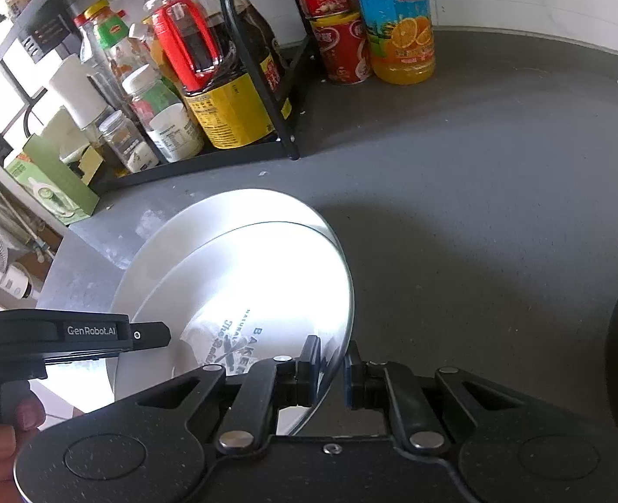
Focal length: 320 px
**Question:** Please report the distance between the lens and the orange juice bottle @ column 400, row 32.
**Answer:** ~28.2 centimetres

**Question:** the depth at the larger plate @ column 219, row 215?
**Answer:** ~22.2 centimetres

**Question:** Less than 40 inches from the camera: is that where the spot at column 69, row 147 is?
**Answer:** yes

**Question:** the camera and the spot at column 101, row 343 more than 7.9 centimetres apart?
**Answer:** yes

